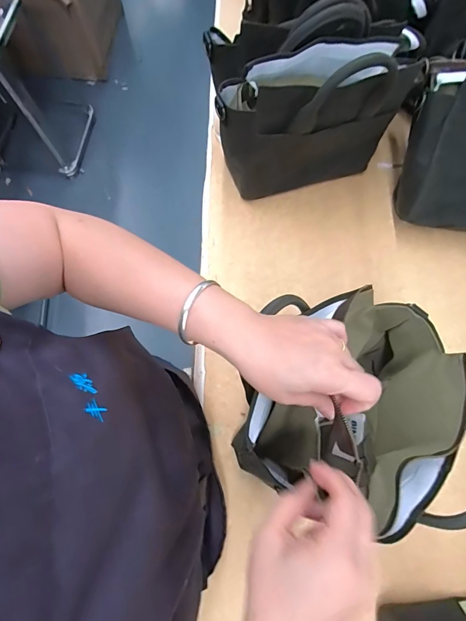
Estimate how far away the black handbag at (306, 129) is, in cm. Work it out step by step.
Opposite edges: (218, 119), (423, 67)
Physical size ~ 31.5 cm
Size in the image = sqrt((423 - 218)**2 + (119 - 67)**2) = 211 px
Focal length ~ 340 px
Depth = focal length * physical size / size in the image = 340 * 31.5 / 211 = 50.8 cm
